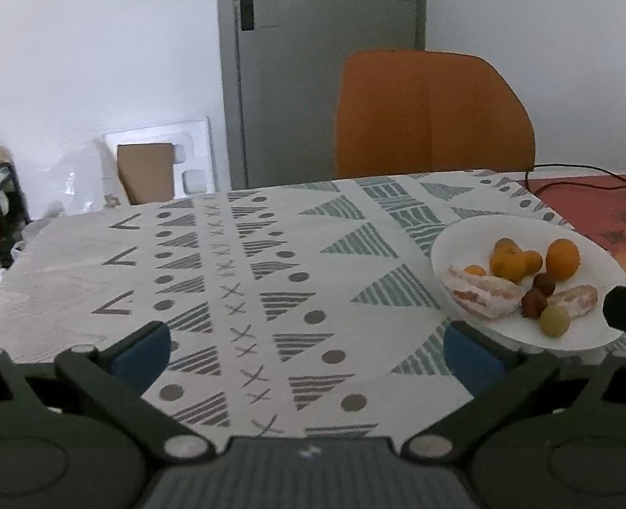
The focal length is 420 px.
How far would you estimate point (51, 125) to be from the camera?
4.691 ft

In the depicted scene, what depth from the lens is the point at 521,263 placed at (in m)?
0.35

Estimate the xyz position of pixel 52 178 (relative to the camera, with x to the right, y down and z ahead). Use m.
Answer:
(-1.043, -0.287, 1.414)

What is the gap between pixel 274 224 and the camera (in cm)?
47.2

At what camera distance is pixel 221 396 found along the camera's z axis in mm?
279

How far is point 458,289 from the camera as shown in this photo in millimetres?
318

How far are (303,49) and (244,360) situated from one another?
1.51 metres

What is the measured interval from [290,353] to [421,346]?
10.2cm

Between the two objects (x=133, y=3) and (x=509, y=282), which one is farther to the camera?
(x=133, y=3)

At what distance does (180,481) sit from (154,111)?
171.5 centimetres

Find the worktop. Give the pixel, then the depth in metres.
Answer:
(230,278), 0.381 metres

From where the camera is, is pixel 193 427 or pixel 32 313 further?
pixel 32 313

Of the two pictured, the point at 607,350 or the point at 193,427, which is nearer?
the point at 193,427

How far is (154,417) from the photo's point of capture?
0.223 ft

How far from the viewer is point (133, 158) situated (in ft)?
5.09

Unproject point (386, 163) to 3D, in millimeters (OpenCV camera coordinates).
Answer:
(141, -173, 774)

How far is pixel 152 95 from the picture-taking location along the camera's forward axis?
1.49 metres

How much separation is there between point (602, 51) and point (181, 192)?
1611 mm
